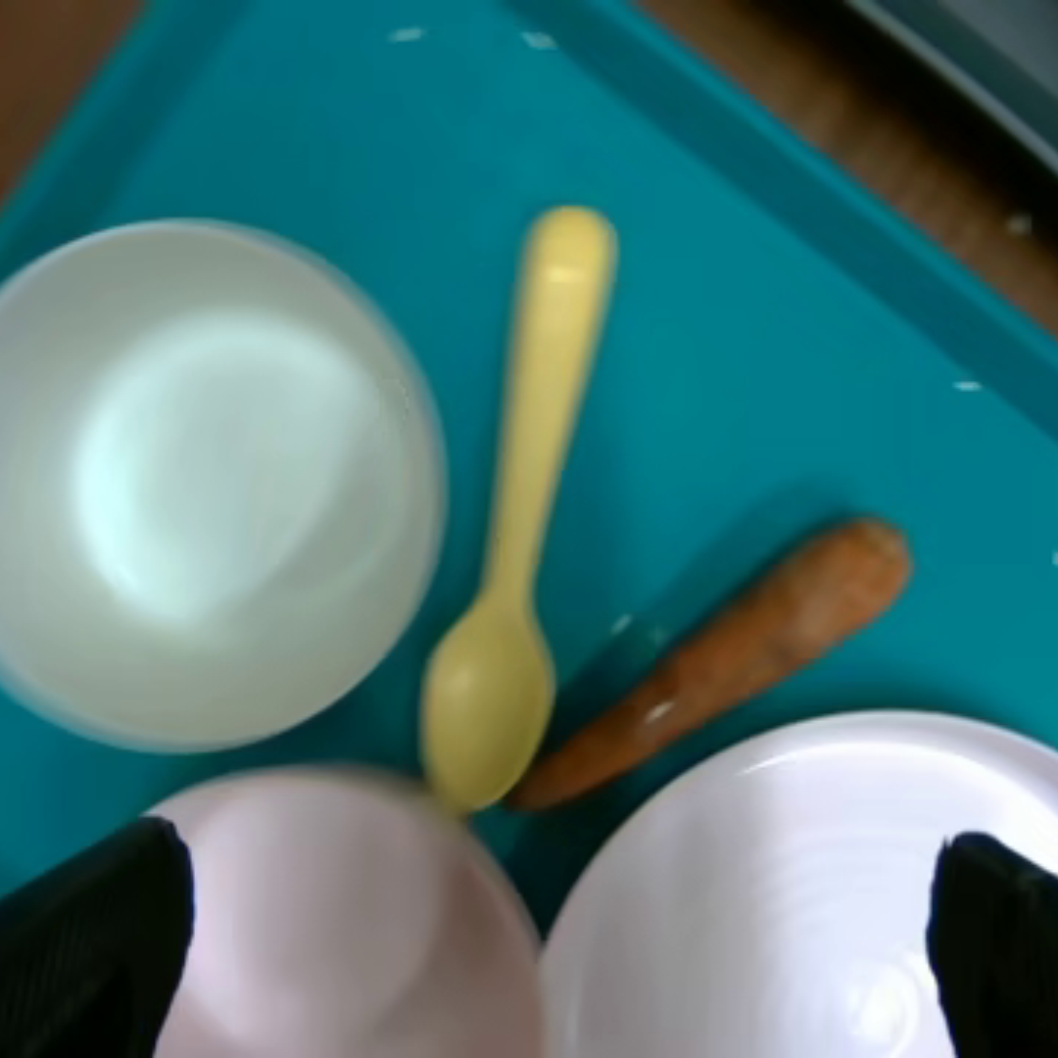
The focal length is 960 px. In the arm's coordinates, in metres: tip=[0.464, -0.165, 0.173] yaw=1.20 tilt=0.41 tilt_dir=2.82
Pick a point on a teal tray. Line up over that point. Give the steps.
Teal tray: pixel (827, 383)
Going straight down, the gripper lands at: (572, 627)
Error right in the image: about 0.069 m
Error up in the image: about 0.068 m
Image right, in the arm's axes = (cos(yaw), sin(yaw)) = (cos(1.20), sin(1.20)) = (0.362, 0.932)
Image up, in the arm's axes = (-sin(yaw), cos(yaw)) = (-0.932, 0.362)
Move = error right * image right + error up * image up = 0.069 * (0.362, 0.932) + 0.068 * (-0.932, 0.362) = (-0.038, 0.089) m
Target = tip + move = (0.464, -0.165) + (-0.038, 0.089) = (0.426, -0.076) m
Length of the move = sqrt((-0.038)^2 + 0.089^2) = 0.097 m
Lined up before the move (within 0.02 m)? 0.097 >= 0.02, so no
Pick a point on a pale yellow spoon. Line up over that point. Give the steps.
Pale yellow spoon: pixel (492, 671)
Going straight down, the gripper lands at: (572, 627)
Error right in the image: about -0.021 m
Error up in the image: about -0.010 m
Image right, in the arm's axes = (cos(yaw), sin(yaw)) = (cos(1.20), sin(1.20)) = (0.362, 0.932)
Image up, in the arm's axes = (-sin(yaw), cos(yaw)) = (-0.932, 0.362)
Move = error right * image right + error up * image up = -0.021 * (0.362, 0.932) + (-0.010) * (-0.932, 0.362) = (0.002, -0.023) m
Target = tip + move = (0.464, -0.165) + (0.002, -0.023) = (0.466, -0.188) m
Length of the move = sqrt(0.002^2 + (-0.023)^2) = 0.023 m
Lined up before the move (within 0.02 m)? 0.023 >= 0.02, so no
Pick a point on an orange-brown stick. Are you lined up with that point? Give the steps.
Orange-brown stick: pixel (833, 586)
Going straight down, the gripper lands at: (572, 627)
Error right in the image: about 0.065 m
Error up in the image: about 0.015 m
Image right, in the arm's axes = (cos(yaw), sin(yaw)) = (cos(1.20), sin(1.20)) = (0.362, 0.932)
Image up, in the arm's axes = (-sin(yaw), cos(yaw)) = (-0.932, 0.362)
Move = error right * image right + error up * image up = 0.065 * (0.362, 0.932) + 0.015 * (-0.932, 0.362) = (0.010, 0.066) m
Target = tip + move = (0.464, -0.165) + (0.010, 0.066) = (0.474, -0.099) m
Length of the move = sqrt(0.010^2 + 0.066^2) = 0.067 m
Lined up (within 0.02 m)? 0.067 >= 0.02, so no
